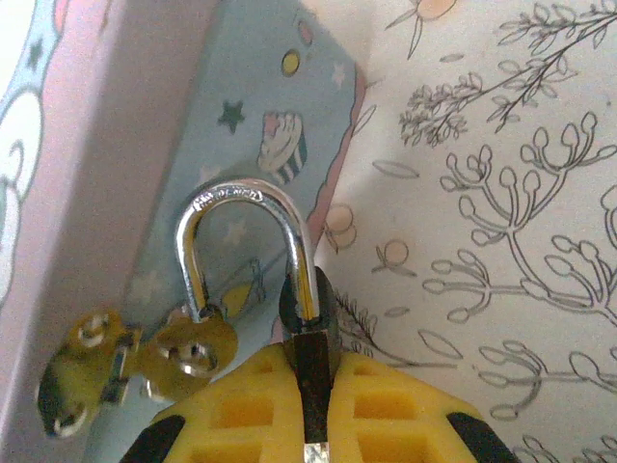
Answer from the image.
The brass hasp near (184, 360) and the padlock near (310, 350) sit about 3 centimetres from each other.
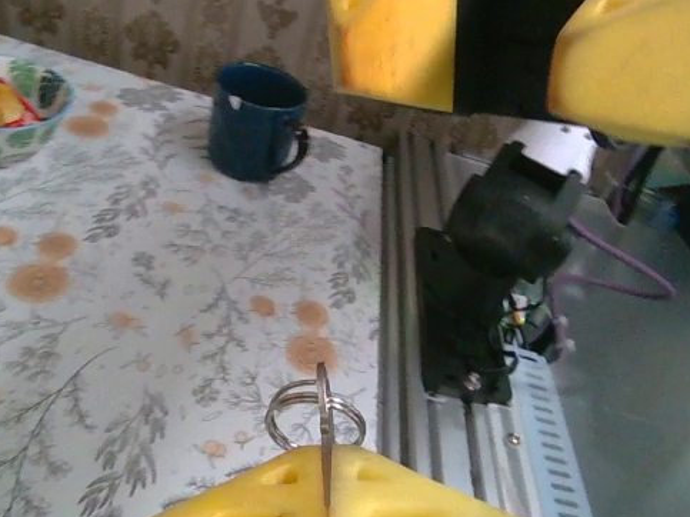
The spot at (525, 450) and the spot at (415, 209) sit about 28 centimetres from each other.
